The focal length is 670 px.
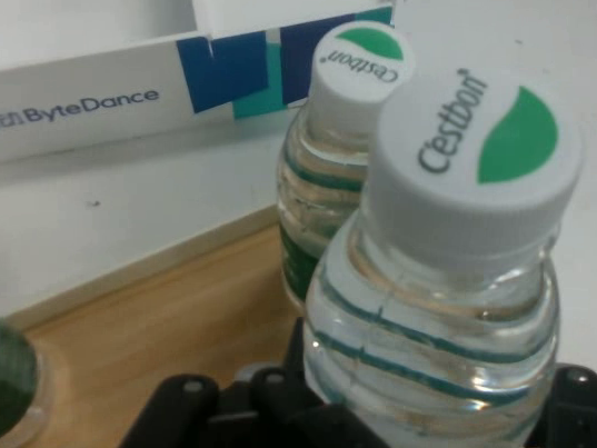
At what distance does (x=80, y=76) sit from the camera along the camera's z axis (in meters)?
0.356

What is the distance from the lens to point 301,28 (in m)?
0.360

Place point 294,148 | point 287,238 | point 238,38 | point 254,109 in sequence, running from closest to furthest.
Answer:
point 294,148, point 287,238, point 238,38, point 254,109

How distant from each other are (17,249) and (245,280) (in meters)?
0.133

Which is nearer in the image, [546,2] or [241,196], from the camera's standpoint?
[241,196]

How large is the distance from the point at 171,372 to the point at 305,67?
0.186 meters

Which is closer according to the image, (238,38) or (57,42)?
(238,38)

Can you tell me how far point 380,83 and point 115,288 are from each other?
22.3cm

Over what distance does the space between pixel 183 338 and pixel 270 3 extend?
0.608ft

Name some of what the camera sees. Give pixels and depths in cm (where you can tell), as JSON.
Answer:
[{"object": "blue-and-white open box", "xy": [76, 100], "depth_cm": 37.2}, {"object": "held bottle", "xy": [439, 329]}]

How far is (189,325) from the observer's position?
0.359 metres

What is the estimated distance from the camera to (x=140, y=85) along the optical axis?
372 mm

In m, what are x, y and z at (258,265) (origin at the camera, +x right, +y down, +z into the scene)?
(-0.022, 0.023, 0.374)

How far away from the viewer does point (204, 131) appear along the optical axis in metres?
0.416

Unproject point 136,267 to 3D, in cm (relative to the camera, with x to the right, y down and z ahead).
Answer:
(-8.8, 2.4, 36.5)

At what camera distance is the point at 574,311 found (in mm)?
365

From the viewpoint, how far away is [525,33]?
17.51 inches

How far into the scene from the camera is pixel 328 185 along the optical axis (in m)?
0.233
